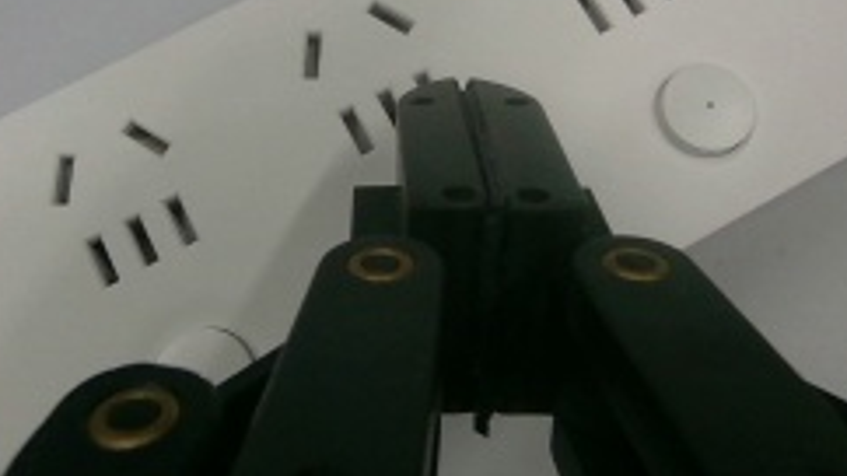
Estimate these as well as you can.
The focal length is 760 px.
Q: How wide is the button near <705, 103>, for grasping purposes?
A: 0.015 m.
